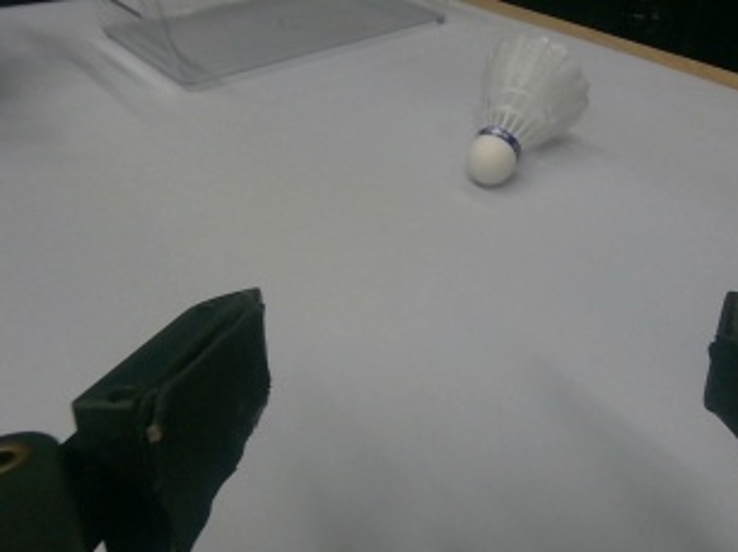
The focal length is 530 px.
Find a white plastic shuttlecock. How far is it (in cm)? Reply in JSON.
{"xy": [534, 83], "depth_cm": 27.3}
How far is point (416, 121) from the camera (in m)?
0.33
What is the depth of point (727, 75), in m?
0.46
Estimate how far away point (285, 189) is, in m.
0.27
